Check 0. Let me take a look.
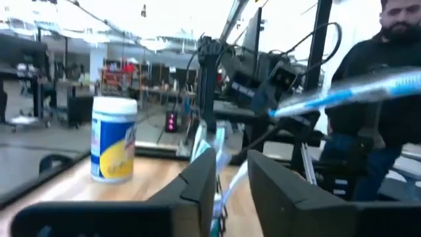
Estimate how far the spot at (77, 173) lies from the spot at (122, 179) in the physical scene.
They're about 5.5 inches apart.
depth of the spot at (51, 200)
It's roughly 18.4 inches from the lens.
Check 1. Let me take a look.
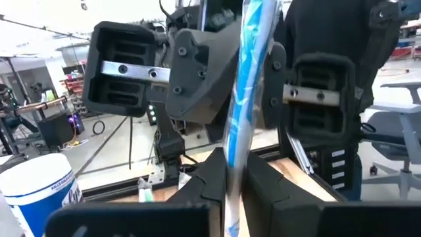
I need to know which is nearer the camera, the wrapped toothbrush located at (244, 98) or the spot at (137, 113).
The wrapped toothbrush located at (244, 98) is nearer the lens.
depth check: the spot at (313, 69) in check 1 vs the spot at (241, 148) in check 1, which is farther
That would be the spot at (313, 69) in check 1.
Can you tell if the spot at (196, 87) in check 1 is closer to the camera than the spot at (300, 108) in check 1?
yep
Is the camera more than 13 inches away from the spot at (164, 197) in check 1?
yep
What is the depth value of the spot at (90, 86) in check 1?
6.0 inches or so.
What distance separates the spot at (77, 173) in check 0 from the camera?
Around 24.1 inches.
